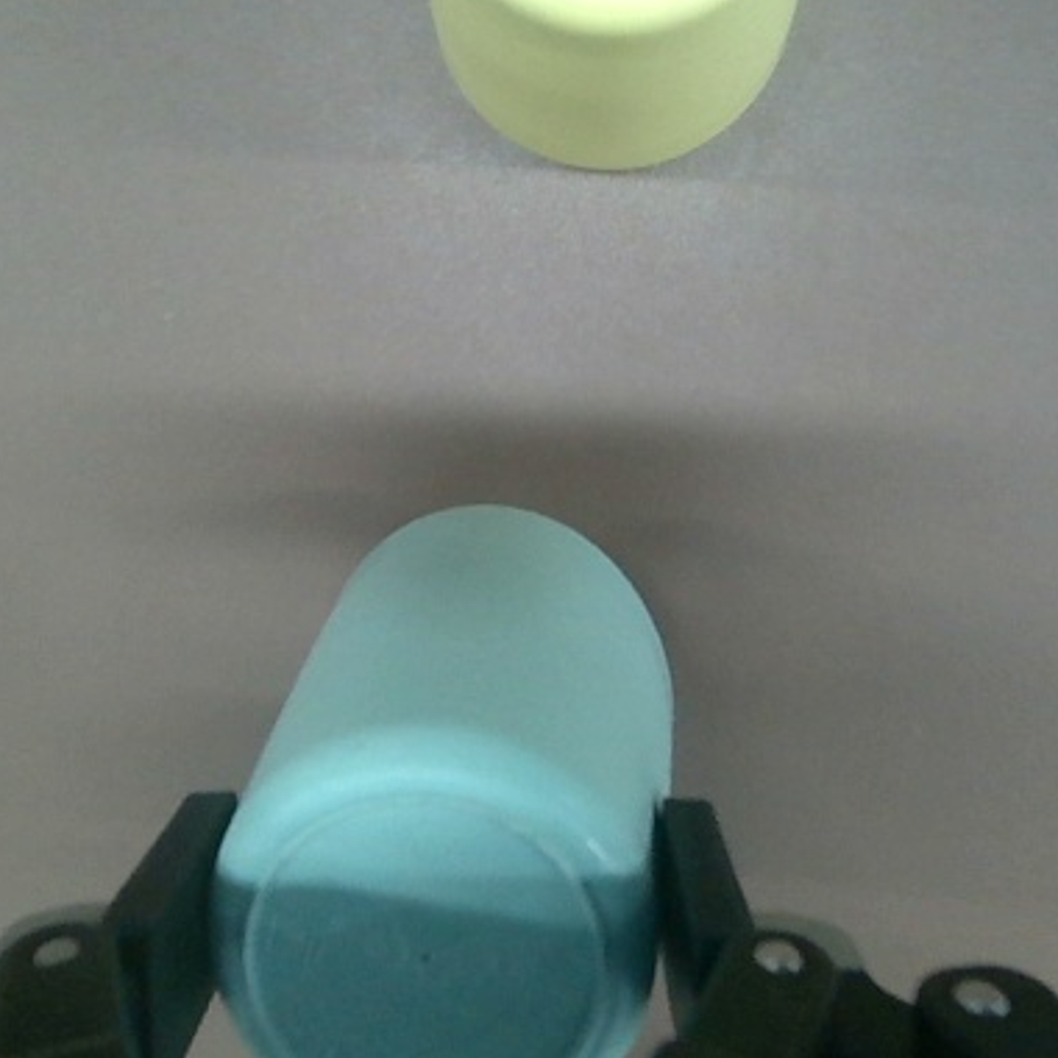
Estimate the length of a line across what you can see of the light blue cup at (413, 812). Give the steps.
Actual size ≈ 5.1 cm
Opposite edges: (242, 799), (650, 832)
Apparent size = √((650 - 242)² + (832 - 799)²) = 409 px
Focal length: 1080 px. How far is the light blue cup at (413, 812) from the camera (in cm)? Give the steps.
Distance = focal length · actual size / apparent size = 1080 · 5.1 / 409 = 13.5 cm
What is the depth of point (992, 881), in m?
0.25
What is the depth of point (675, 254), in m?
0.23
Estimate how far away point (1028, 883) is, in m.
0.25
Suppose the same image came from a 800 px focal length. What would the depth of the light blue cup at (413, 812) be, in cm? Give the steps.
Distance = focal length · actual size / apparent size = 800 · 5.1 / 409 = 10.0 cm
